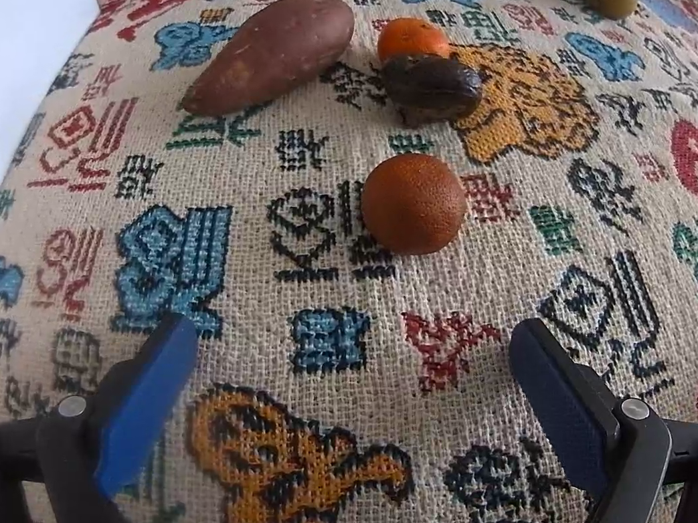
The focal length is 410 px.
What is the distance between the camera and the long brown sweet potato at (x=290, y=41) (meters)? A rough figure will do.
Looks like 0.16 meters.
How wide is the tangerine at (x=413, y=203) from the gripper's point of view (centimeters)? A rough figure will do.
Somewhere near 3 centimeters.
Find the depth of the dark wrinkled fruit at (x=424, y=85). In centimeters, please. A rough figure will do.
15 centimeters.
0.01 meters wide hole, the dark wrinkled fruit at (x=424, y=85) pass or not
No.
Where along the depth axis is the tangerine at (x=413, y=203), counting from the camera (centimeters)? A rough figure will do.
Roughly 12 centimeters from the viewpoint.
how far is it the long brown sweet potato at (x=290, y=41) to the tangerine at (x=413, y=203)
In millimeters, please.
91 millimeters or so.
